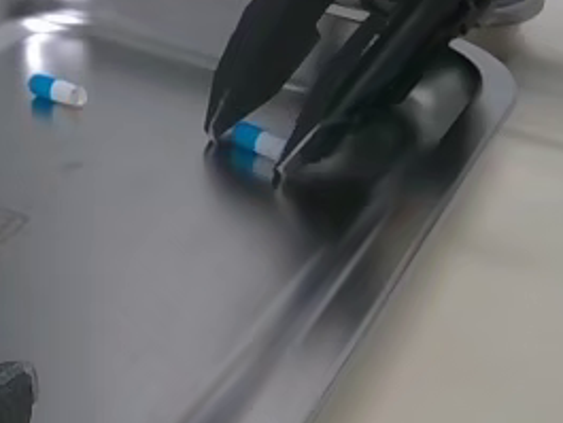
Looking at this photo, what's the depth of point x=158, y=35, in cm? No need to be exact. 33 cm
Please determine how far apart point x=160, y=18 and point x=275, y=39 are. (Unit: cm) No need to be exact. 8 cm
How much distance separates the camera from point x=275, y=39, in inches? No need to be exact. 11 in
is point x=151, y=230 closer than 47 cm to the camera Yes
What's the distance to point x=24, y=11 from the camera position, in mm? 339 mm
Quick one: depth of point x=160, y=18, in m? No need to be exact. 0.33 m
